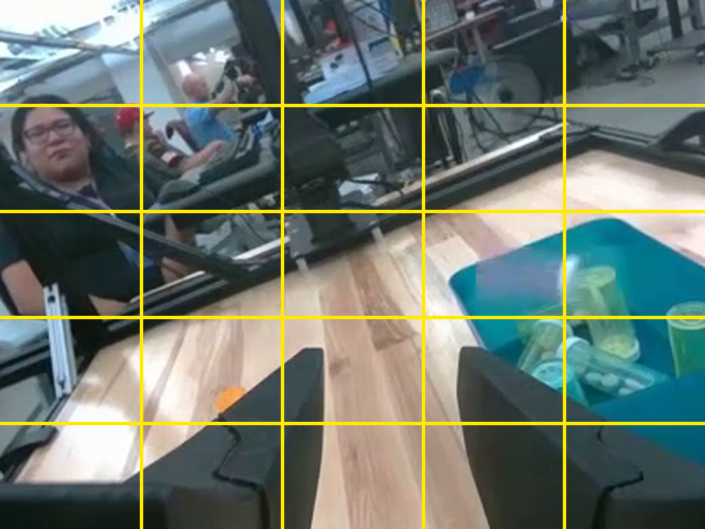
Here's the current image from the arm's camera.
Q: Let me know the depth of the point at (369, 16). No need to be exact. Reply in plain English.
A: Close to 1.72m.
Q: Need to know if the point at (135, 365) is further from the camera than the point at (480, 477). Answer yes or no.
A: yes
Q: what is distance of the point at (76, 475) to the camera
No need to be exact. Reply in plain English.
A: Depth: 0.48m.
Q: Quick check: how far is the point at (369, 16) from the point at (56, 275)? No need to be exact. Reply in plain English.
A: Around 1.31m.
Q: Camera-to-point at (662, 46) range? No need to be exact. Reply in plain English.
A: The camera is 3.86m from the point at (662, 46).
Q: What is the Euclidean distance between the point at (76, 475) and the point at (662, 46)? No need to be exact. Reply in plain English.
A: 4.41m or so.
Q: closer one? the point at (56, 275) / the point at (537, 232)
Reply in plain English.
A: The point at (537, 232) sits closer.
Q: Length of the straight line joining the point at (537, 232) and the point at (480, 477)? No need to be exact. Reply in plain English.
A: Close to 0.53m.
